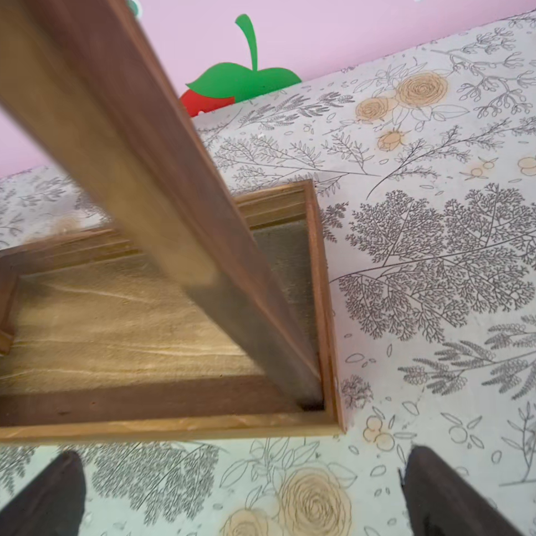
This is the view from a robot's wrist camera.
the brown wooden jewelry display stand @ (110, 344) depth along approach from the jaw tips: 18 centimetres
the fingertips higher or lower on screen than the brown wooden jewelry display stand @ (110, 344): lower
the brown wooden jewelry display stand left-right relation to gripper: left
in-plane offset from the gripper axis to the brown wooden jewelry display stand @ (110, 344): left: 11 centimetres and down: 10 centimetres
